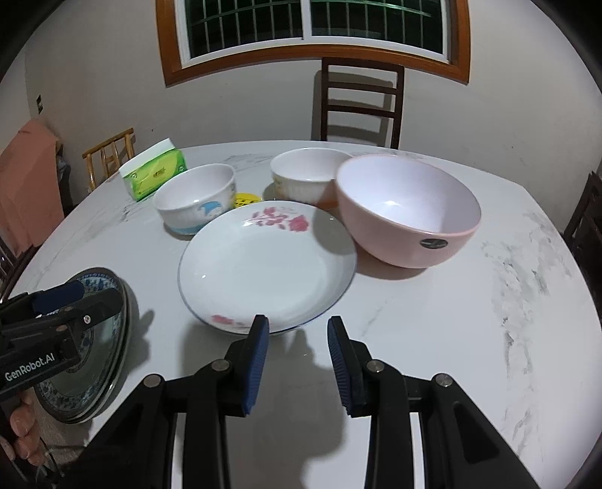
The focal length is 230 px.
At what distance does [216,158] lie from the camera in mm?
484

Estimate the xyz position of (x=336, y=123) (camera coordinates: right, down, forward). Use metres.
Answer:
(0.186, -0.649, 0.953)

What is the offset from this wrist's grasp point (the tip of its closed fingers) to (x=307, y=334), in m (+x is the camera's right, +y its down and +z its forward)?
(0.007, 0.025, 0.058)

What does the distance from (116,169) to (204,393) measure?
65.23 inches

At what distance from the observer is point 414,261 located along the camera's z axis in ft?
0.575

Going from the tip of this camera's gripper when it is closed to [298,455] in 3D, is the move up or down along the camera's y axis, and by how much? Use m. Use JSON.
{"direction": "down", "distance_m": 0.095}

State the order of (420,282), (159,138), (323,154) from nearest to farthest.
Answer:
(420,282), (323,154), (159,138)

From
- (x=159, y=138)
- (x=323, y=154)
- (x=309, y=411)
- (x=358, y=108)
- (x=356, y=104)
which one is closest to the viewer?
(x=309, y=411)

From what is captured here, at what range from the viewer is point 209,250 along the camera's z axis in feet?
0.795

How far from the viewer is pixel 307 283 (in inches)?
8.71

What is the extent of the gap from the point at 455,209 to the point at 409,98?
948mm

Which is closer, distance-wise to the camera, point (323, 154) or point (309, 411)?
point (309, 411)

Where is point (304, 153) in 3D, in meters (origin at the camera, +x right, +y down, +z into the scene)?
(0.012, -0.157, 0.316)

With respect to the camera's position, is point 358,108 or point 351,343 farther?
point 358,108

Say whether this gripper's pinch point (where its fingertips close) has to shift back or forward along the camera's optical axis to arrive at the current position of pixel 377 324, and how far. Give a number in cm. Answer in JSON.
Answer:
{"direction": "forward", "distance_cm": 5.9}

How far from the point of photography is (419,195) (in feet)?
0.811

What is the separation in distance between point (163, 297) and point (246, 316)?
0.102m

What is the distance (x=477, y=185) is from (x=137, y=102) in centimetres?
167.6

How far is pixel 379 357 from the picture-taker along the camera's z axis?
6.60 inches

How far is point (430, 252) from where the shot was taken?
15.9 centimetres

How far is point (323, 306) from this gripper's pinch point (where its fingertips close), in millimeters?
59

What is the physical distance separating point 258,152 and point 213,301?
0.398 meters

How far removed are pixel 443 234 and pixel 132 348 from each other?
29.3cm

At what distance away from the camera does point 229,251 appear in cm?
25.7

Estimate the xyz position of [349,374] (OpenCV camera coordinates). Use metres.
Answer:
(0.019, 0.041, 0.075)

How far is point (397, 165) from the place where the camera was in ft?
0.795

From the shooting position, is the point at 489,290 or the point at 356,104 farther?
the point at 356,104
